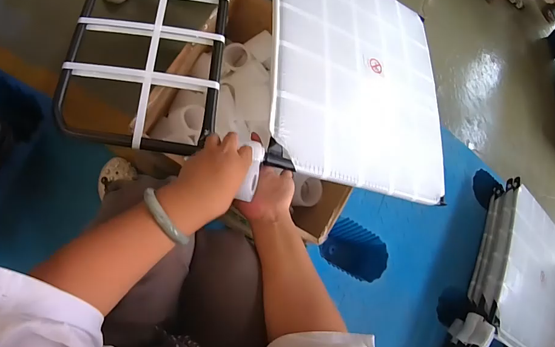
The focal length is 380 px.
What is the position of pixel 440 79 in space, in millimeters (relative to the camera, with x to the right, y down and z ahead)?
(678, -376, 1389)

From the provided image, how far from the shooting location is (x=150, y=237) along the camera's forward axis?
14.14 inches

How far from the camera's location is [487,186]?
1.16m

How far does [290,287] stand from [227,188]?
150mm

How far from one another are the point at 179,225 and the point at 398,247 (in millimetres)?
763

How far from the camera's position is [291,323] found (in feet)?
1.42

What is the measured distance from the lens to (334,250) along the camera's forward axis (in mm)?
1028

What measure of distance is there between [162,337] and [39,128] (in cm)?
61.7

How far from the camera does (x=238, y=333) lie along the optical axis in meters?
0.44

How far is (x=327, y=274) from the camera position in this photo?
2.892 feet

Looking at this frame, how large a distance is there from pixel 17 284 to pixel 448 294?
3.575 ft

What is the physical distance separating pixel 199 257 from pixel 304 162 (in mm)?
241

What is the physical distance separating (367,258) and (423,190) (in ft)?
0.97

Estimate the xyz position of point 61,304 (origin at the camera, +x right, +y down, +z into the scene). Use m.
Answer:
(-0.177, 0.111, 0.261)

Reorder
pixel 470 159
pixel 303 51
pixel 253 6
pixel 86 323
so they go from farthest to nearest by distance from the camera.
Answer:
pixel 470 159
pixel 253 6
pixel 303 51
pixel 86 323

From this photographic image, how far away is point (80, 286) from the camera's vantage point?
301 mm

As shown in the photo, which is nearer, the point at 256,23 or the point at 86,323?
the point at 86,323

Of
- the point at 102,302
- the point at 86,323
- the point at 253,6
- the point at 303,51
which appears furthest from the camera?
the point at 253,6

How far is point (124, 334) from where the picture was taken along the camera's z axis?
382 mm

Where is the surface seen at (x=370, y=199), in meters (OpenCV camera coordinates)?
(0.251, 0.068, 0.983)

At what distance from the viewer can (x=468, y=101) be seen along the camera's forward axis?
144.9 cm

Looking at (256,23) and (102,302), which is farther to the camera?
(256,23)
